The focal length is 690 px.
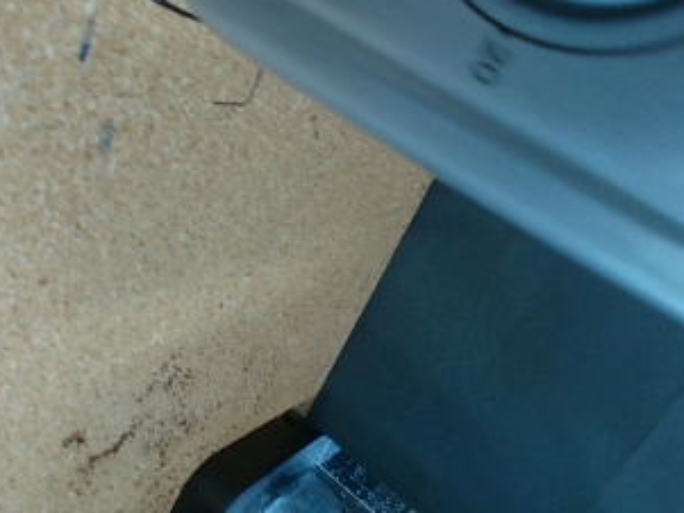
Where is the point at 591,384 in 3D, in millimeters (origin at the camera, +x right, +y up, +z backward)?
(152, -78, -421)

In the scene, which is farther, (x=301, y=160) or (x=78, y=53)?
(x=301, y=160)

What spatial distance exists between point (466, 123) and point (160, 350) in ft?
0.80

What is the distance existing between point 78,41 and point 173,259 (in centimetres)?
10.4

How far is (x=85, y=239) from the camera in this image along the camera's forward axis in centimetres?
21.7

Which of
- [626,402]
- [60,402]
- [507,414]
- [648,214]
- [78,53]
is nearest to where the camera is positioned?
[648,214]

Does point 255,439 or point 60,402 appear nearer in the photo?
point 60,402

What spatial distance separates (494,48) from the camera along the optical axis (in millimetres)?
71

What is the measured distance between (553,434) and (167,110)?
333 millimetres

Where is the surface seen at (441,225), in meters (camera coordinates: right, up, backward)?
(0.066, 0.020, -0.456)

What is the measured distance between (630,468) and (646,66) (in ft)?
1.33

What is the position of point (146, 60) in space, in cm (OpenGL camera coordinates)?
(-5.4, 5.4, -19.5)

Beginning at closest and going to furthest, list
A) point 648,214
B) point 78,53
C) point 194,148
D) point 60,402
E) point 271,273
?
1. point 648,214
2. point 78,53
3. point 194,148
4. point 60,402
5. point 271,273

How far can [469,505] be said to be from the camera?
47.9 centimetres

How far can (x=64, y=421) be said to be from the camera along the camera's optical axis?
0.27 metres

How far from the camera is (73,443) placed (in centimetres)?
28.2

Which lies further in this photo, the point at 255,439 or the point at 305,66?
the point at 255,439

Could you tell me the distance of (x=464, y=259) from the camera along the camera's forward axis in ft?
1.48

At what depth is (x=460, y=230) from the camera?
450 millimetres

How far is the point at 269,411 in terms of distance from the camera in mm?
457

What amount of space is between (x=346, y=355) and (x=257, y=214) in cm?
23.7

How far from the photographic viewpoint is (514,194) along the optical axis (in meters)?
0.07
